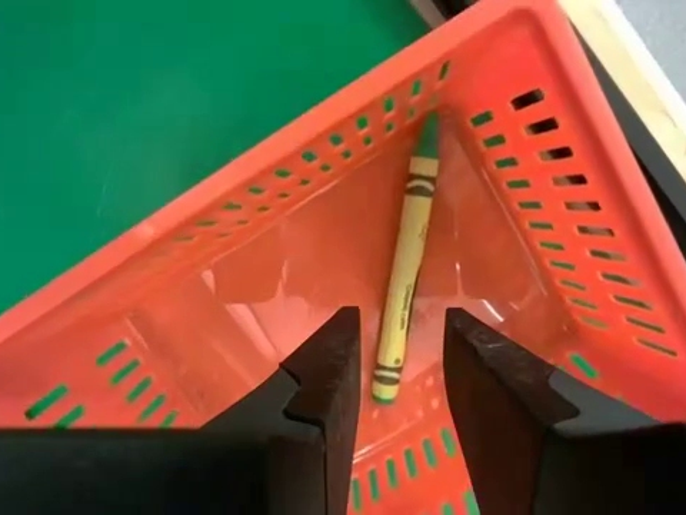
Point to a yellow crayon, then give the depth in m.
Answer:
(402, 276), 0.143 m

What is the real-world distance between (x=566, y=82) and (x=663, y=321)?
0.060 meters

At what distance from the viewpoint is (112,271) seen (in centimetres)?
9.1

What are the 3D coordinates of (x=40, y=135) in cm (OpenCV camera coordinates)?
(-9.3, -3.8, 14.6)

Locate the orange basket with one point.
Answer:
(272, 215)

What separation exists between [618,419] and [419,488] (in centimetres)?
10.1

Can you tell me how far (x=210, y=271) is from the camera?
0.491 ft

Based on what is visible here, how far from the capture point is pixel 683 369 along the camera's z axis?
0.106 metres

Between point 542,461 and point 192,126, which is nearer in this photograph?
point 542,461

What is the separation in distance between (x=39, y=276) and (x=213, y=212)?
95 mm

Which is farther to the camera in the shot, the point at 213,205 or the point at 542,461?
the point at 213,205

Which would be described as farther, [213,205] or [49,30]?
[49,30]

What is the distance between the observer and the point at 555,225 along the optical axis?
12.4 centimetres

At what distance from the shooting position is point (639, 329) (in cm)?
11.5

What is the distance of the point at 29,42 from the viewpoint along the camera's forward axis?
141 millimetres

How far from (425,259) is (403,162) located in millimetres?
31

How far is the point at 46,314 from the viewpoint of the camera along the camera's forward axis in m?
0.093

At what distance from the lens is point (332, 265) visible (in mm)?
149

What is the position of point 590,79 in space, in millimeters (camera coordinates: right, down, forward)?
(47, -34, 86)
